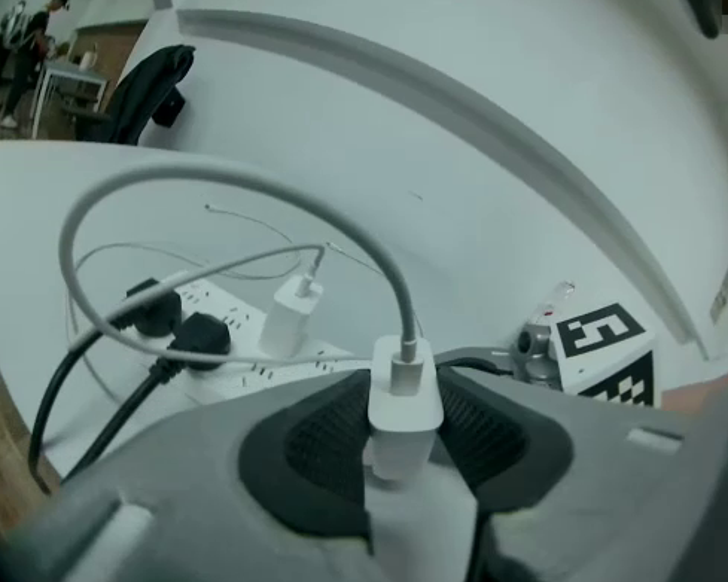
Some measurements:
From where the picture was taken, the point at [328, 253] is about 50 centimetres away.
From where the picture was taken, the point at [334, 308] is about 34 centimetres away.
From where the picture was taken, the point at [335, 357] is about 21 centimetres away.
